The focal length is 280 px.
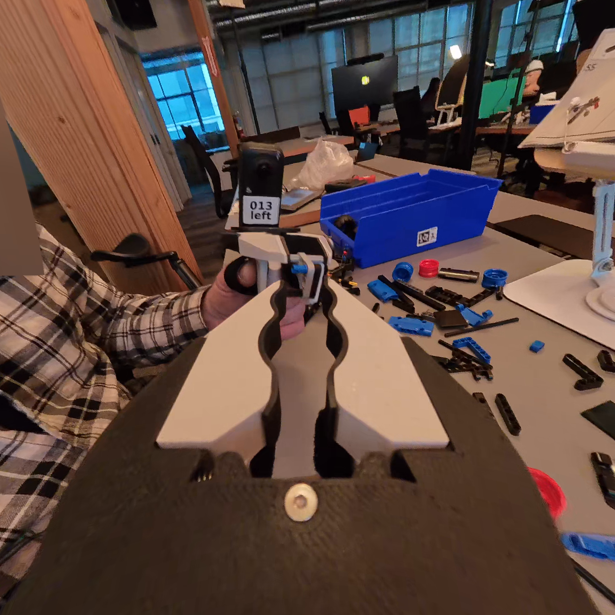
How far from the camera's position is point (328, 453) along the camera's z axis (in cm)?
25.8

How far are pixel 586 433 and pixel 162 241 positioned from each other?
2.585 ft

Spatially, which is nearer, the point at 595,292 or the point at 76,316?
the point at 76,316

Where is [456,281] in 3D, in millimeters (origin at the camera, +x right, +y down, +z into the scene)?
(239, -42, 453)

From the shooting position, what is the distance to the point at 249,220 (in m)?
0.308

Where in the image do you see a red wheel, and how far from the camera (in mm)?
[427,267], 465 mm

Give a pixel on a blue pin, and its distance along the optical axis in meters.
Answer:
[297,268], 0.162 meters

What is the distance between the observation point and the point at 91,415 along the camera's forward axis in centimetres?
27.0

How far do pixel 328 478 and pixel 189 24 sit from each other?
21.403 feet

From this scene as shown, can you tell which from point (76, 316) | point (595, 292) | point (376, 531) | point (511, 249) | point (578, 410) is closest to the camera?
point (376, 531)

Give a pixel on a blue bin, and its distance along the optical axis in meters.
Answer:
(404,213), 0.486 meters

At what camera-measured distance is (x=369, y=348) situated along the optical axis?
8.9 cm

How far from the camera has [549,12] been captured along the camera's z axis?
505.2cm

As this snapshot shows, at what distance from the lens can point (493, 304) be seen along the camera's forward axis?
0.390 meters

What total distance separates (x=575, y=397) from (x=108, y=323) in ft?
1.759

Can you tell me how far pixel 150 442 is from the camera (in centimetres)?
6.2

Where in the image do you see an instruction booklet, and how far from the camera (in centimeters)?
(607, 97), 31.4 centimeters

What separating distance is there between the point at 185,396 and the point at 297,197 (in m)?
0.884

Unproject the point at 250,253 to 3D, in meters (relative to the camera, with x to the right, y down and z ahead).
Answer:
(-0.042, -0.039, 0.204)

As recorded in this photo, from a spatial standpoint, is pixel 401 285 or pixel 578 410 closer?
pixel 578 410

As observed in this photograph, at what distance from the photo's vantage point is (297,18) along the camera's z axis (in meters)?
4.867
